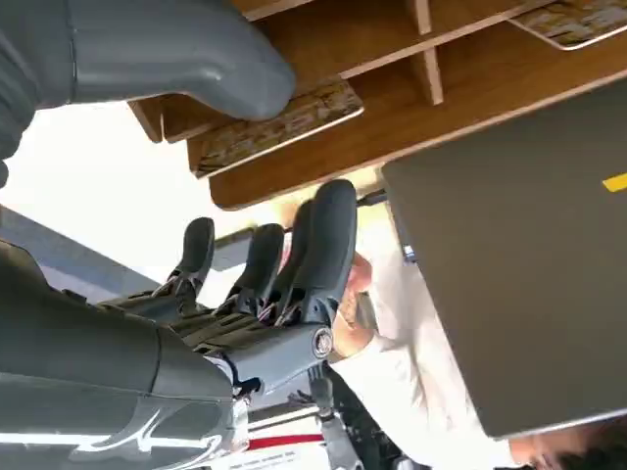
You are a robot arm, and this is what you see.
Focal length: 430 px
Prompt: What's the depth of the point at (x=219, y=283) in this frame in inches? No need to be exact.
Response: Approximately 21 in

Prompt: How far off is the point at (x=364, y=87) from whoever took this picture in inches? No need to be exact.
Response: Approximately 7 in

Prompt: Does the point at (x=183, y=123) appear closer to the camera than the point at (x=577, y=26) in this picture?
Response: No

